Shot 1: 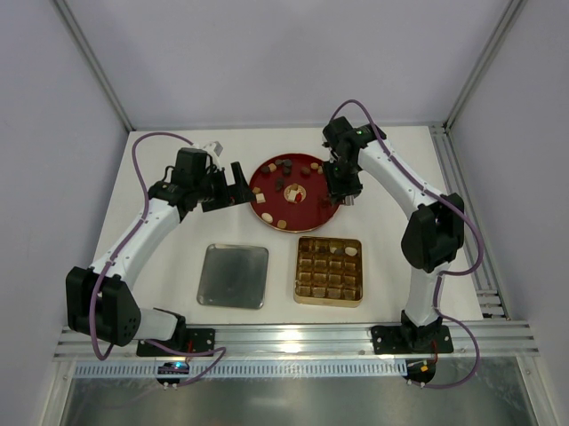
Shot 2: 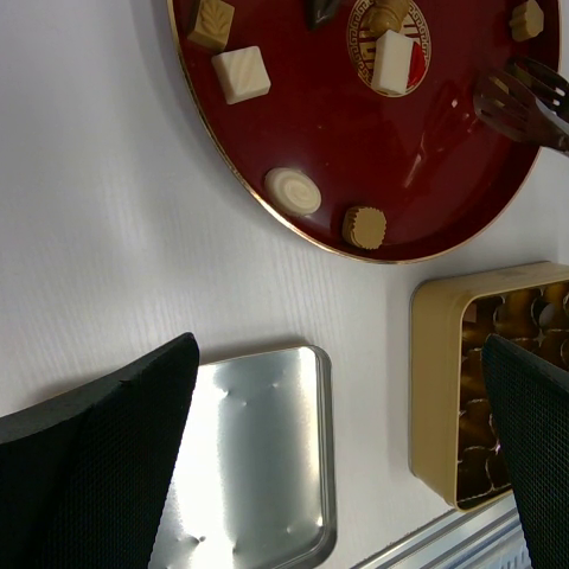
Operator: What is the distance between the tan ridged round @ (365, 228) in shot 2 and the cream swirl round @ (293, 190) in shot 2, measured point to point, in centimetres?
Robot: 5.6 cm
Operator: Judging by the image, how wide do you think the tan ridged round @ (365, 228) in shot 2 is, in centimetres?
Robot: 3.0 cm
